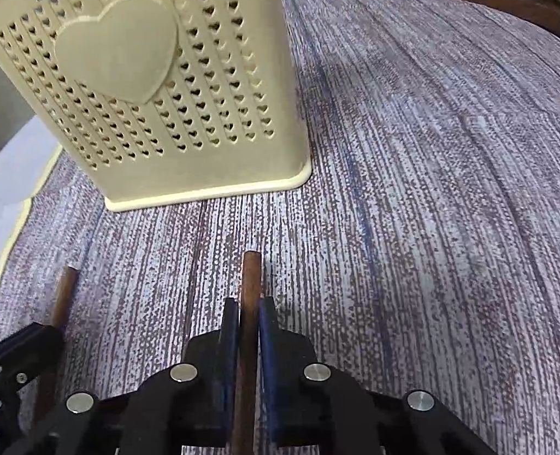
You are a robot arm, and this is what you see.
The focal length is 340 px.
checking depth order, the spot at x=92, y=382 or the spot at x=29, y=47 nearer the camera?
spot at x=29, y=47
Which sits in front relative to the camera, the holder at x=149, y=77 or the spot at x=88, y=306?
holder at x=149, y=77
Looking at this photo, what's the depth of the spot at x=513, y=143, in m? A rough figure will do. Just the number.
0.17
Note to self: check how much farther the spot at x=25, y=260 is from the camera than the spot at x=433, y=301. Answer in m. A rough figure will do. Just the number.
0.05
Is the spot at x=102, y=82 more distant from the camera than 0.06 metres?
yes
